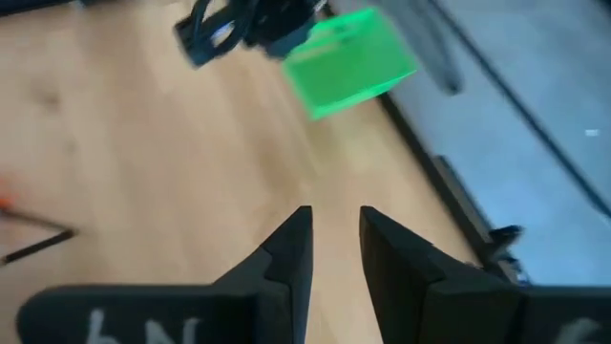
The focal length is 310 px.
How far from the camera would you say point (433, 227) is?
1.575 feet

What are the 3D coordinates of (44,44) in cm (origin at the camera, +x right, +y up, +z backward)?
(-44.4, 21.6, -51.6)

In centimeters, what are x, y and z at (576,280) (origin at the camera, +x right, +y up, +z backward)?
(131.5, -52.9, -146.7)

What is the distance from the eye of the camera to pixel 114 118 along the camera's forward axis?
48.4 centimetres

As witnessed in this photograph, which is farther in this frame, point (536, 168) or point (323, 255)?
point (536, 168)

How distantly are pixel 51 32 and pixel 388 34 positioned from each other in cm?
57.6

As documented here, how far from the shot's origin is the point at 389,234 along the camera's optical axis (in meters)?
0.082

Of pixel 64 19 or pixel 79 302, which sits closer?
pixel 79 302

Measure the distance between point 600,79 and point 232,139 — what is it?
259.7 centimetres

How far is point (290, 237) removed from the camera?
0.080 metres

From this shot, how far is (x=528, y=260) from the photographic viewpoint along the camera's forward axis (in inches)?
57.99

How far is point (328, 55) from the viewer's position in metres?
0.488

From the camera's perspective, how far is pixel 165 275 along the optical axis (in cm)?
41.1

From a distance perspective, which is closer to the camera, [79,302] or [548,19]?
[79,302]

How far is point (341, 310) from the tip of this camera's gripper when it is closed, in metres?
0.360

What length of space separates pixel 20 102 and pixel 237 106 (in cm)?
33.5

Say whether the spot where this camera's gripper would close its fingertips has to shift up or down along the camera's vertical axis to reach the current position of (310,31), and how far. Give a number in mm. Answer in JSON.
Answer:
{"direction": "up", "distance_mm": 150}

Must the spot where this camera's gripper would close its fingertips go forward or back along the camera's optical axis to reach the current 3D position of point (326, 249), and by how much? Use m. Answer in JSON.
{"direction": "forward", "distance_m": 0.340}

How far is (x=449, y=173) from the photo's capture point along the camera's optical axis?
19.97 inches

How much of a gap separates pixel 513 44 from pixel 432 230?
2131 mm

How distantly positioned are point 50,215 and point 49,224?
1.2 cm

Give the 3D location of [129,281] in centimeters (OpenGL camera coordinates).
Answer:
(-23.3, -14.6, -40.3)

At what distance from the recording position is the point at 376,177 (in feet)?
1.638

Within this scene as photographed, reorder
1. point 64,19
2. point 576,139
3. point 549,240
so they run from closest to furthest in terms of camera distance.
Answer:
point 64,19, point 549,240, point 576,139

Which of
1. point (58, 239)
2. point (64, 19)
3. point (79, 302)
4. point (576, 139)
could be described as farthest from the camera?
point (576, 139)

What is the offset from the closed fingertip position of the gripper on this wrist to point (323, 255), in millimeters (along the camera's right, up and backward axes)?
(16, -104, -337)

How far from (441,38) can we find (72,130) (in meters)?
2.055
